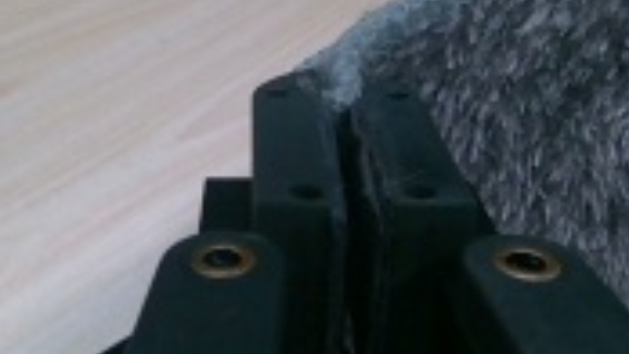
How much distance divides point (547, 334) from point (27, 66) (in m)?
0.26

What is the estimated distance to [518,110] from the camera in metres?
0.12

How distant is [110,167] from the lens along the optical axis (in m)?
0.26

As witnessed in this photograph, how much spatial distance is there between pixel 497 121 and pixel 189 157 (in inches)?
6.47

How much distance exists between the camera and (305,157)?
86 millimetres

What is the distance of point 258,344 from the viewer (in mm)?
62

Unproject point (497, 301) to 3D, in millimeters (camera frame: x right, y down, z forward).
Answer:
(15, 10, 66)

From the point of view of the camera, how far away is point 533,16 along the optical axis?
124mm

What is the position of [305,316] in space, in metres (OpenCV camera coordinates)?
(-0.001, 0.014, 0.081)

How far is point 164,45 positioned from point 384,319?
235 millimetres

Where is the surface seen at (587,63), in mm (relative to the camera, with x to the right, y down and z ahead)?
(49, -21, 143)

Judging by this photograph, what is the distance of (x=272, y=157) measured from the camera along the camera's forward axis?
0.09 metres

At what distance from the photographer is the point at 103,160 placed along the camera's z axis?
0.26 metres

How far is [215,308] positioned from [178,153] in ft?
0.68

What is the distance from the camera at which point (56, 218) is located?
24.9 cm

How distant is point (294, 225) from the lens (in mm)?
79

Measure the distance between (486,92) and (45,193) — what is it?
180 mm
